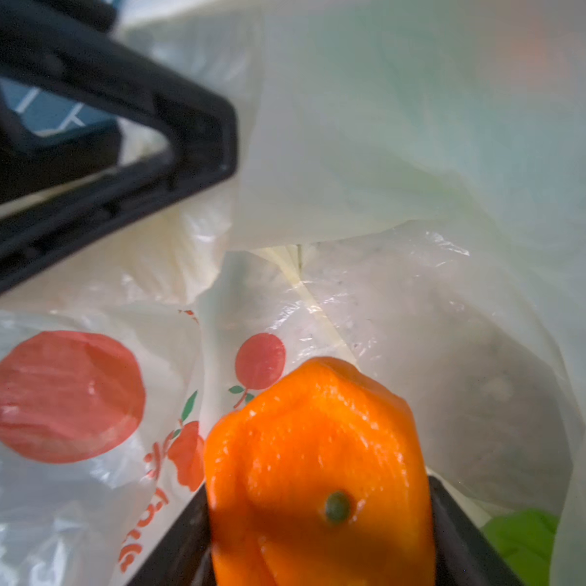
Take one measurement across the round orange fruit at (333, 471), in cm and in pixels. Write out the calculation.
Real size ≈ 5.1 cm
Opposite edges: (204, 471), (426, 471)
Size in the image = 426 - 204 = 222 px
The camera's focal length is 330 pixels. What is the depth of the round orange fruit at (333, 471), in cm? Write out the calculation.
Distance from the camera = focal length * real size / size in the image = 330 * 5.1 / 222 = 7.6 cm
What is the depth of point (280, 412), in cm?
7.9
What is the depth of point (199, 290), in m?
0.09
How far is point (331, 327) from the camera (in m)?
0.24
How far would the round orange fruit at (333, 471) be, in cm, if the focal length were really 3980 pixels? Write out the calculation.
Distance from the camera = focal length * real size / size in the image = 3980 * 5.1 / 222 = 91.4 cm
